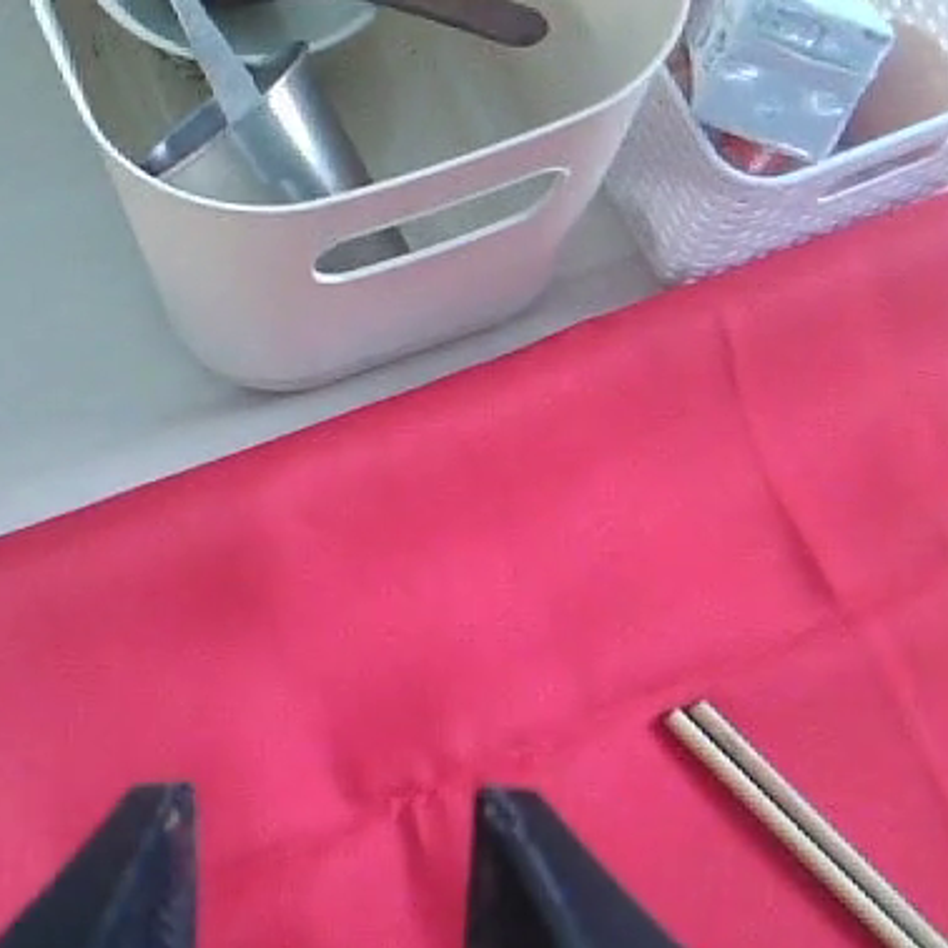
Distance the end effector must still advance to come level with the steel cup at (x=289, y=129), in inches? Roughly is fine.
It's 13in.
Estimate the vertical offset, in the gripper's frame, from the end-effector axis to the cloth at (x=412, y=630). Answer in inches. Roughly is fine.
It's 4in down in the gripper's frame.
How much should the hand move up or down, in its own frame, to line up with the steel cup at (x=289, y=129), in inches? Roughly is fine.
It's 2in up in the gripper's frame.
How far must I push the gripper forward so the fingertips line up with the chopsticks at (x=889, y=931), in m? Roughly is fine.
0.23m in the pointing direction.
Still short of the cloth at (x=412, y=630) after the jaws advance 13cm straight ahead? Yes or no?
Yes.
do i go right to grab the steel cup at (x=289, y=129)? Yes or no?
No.
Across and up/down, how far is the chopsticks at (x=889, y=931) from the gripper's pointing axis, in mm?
Move 178mm to the right and 185mm down.
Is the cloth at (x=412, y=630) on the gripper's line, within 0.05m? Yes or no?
No.
